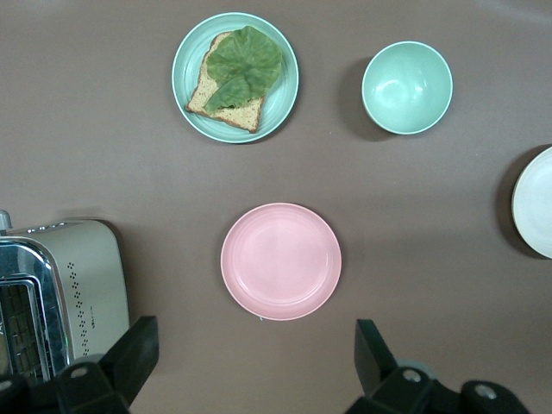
| the pink plate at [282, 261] ahead of fingertips along the approach axis (centimeters) | 40 |
